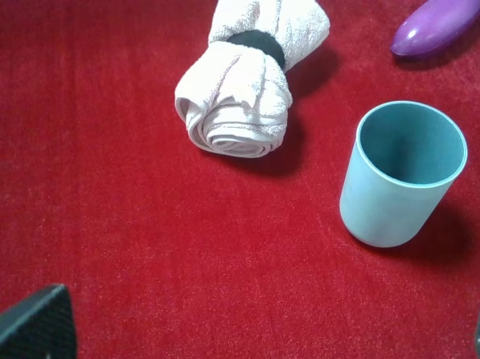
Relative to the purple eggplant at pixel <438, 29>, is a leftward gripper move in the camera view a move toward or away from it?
away from
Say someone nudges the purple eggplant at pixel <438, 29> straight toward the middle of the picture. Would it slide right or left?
left
